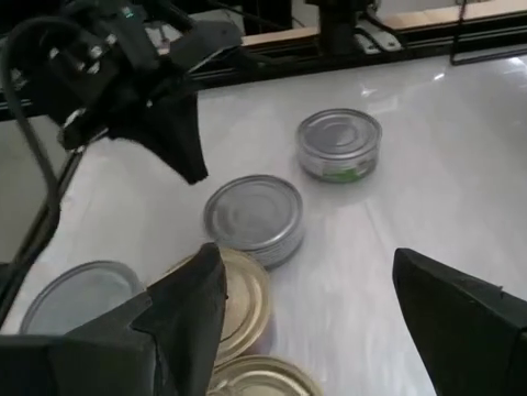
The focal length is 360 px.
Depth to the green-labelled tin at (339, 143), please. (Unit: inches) 14.0 inches
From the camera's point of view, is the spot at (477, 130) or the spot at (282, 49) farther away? the spot at (282, 49)
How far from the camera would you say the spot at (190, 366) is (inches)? 3.0 inches
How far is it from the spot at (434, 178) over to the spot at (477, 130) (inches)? 4.0 inches
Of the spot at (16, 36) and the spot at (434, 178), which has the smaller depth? the spot at (16, 36)
